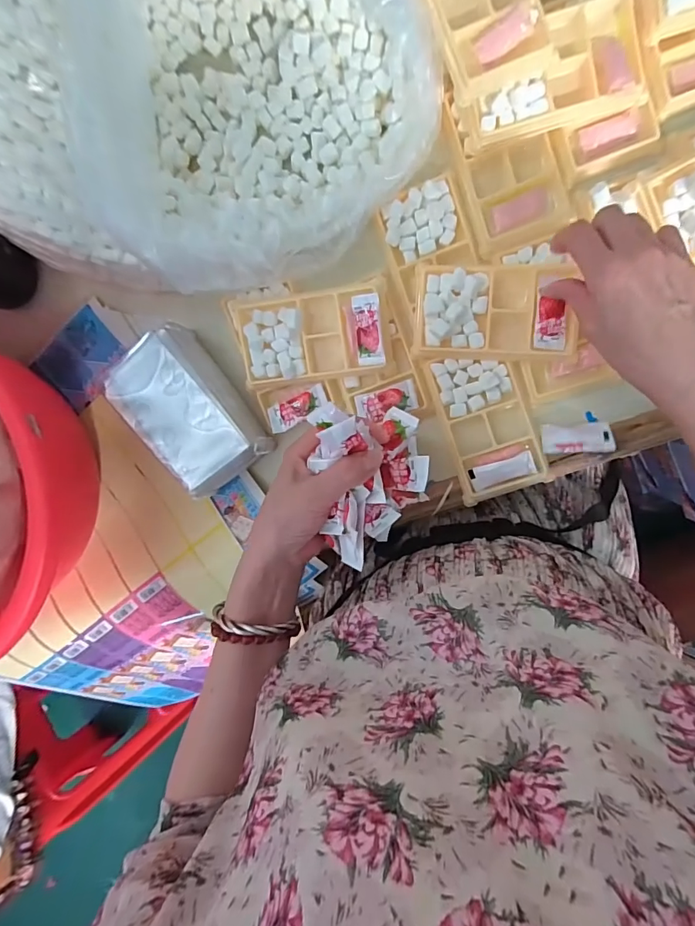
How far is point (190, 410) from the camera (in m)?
0.377
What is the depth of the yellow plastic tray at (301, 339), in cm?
38.9
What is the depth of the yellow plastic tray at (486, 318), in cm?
36.9
